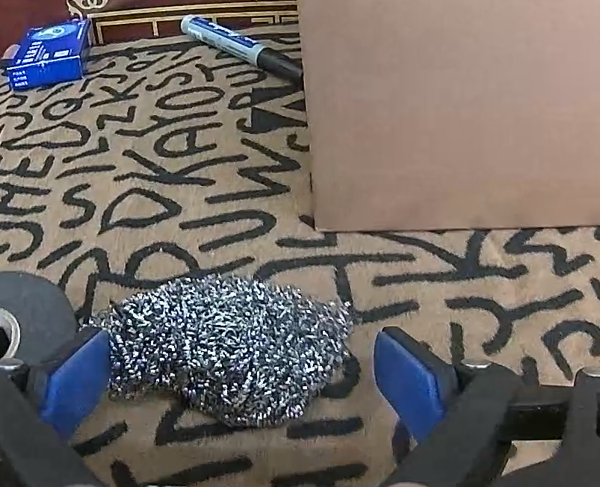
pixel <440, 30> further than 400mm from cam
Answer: No.
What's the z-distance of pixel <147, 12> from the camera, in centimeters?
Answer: 44.0cm.
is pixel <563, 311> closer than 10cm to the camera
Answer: No.
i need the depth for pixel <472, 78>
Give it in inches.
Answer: 7.5in.
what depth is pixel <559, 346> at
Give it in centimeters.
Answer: 19.2cm.
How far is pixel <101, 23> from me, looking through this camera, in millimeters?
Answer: 446mm.
